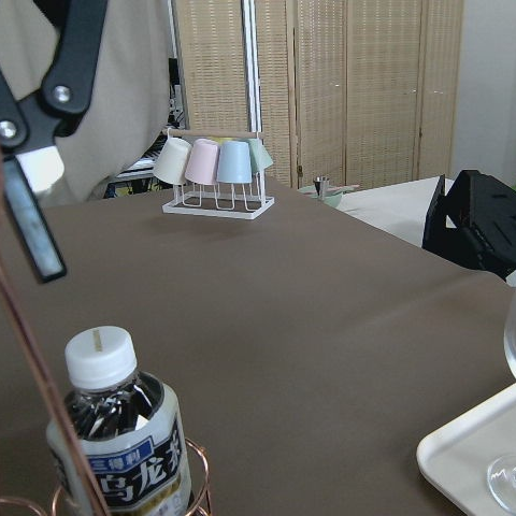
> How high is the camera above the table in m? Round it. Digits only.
0.34
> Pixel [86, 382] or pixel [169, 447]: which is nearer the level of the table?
pixel [169, 447]
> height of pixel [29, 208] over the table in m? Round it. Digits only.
0.30
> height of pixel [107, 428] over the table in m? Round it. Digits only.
0.18
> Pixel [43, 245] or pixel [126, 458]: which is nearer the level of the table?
pixel [126, 458]
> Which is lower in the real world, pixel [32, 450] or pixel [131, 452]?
pixel [32, 450]
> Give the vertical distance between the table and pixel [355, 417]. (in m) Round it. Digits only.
0.00
